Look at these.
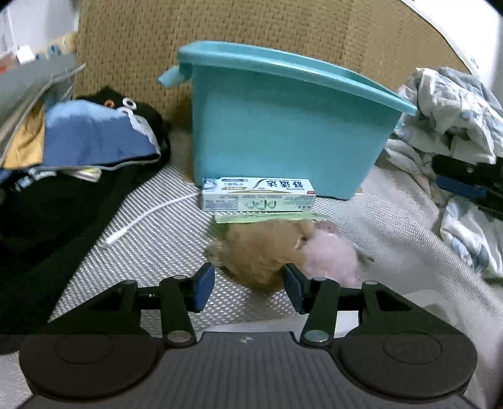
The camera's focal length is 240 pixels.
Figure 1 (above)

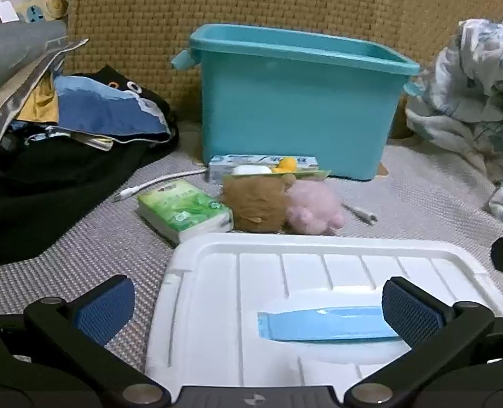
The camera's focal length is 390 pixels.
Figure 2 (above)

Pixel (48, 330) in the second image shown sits 7.4cm from the camera.
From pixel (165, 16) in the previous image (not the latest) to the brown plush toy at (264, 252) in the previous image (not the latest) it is 42.2cm.
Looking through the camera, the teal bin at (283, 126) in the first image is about 21.5cm away.
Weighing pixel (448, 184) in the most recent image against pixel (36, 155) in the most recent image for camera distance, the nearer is pixel (36, 155) in the most recent image.
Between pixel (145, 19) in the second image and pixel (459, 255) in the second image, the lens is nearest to pixel (459, 255) in the second image.
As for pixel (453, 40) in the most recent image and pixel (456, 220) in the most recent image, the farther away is pixel (453, 40) in the most recent image.
